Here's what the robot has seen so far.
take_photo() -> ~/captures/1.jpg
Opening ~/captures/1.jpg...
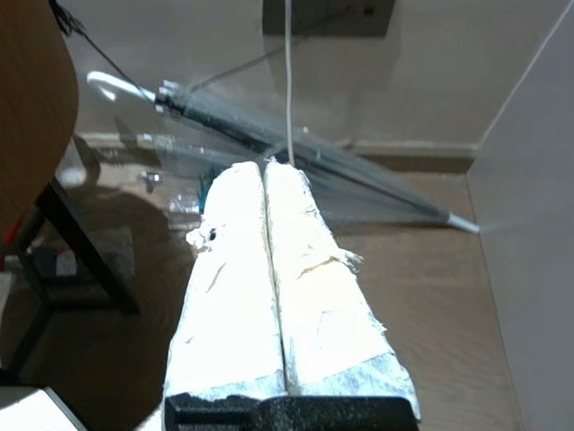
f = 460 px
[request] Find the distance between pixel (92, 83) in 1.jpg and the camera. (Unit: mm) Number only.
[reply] 704
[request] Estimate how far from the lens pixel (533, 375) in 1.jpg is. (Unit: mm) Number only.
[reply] 717
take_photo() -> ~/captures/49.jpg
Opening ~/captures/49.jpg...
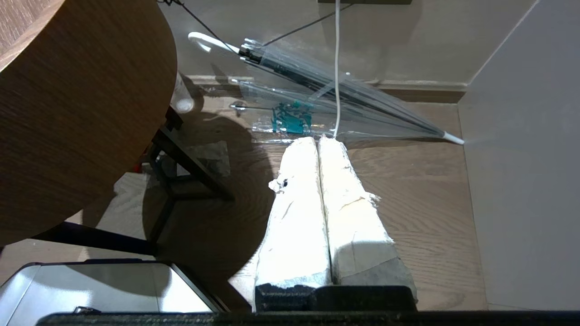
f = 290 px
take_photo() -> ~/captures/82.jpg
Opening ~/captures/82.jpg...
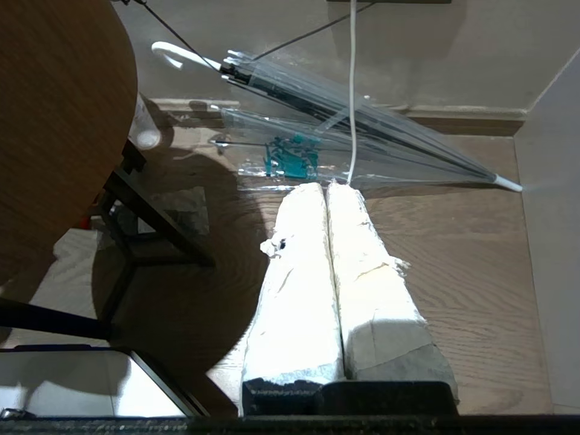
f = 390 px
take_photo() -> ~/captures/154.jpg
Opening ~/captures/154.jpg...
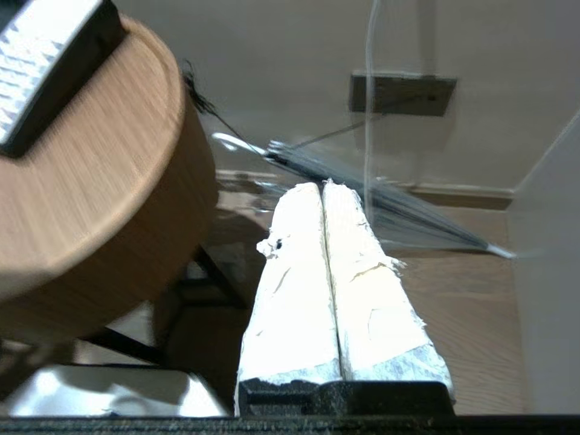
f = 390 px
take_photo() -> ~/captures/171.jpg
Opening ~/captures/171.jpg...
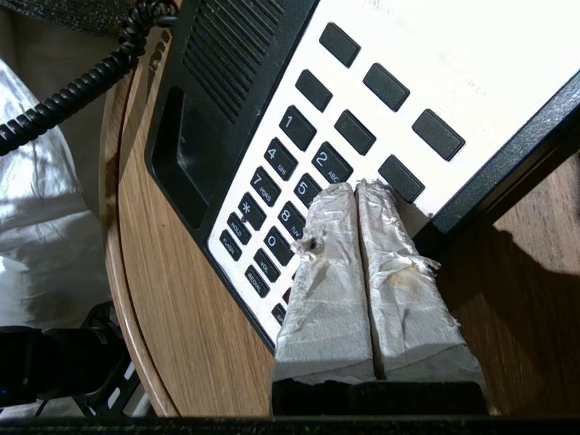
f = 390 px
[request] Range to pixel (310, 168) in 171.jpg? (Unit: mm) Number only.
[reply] 142
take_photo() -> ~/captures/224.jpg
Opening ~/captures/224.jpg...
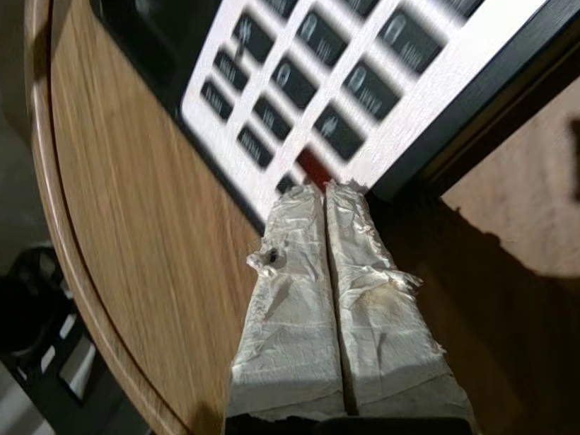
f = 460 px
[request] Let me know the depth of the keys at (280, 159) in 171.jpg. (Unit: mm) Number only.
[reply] 150
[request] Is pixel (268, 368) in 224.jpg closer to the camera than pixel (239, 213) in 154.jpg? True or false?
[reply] True
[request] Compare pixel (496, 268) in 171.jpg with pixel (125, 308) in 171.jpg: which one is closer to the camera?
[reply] pixel (496, 268) in 171.jpg
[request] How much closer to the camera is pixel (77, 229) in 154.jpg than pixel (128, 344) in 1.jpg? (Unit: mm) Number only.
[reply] 386
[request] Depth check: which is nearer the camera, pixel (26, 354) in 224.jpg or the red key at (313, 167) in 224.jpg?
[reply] red key at (313, 167) in 224.jpg
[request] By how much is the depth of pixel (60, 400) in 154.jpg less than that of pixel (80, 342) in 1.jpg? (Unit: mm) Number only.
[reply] 145
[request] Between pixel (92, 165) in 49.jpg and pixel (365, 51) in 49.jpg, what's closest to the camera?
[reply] pixel (92, 165) in 49.jpg
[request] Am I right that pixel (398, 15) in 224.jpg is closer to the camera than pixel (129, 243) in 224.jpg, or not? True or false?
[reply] True
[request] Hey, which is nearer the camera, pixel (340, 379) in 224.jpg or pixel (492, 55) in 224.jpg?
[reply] pixel (340, 379) in 224.jpg
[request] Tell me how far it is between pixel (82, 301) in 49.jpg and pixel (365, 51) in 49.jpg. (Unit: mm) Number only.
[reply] 711
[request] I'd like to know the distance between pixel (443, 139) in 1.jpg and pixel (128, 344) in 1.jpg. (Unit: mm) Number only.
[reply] 656
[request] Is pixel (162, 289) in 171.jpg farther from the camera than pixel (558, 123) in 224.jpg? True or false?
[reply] True
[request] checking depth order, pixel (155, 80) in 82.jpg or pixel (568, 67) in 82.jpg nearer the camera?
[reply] pixel (568, 67) in 82.jpg
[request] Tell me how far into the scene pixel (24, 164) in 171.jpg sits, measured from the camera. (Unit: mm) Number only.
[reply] 443
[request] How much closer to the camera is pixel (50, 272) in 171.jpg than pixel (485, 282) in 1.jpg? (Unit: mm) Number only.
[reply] 260
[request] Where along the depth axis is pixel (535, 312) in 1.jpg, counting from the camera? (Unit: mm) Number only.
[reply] 710
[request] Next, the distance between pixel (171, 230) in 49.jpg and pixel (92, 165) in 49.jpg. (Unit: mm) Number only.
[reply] 510
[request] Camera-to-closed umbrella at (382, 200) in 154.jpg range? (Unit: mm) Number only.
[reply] 839
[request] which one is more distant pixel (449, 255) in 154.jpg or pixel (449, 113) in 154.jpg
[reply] pixel (449, 255) in 154.jpg
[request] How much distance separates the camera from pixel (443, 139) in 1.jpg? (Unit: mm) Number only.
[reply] 869
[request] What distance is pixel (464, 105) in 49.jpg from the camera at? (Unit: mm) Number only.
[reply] 755
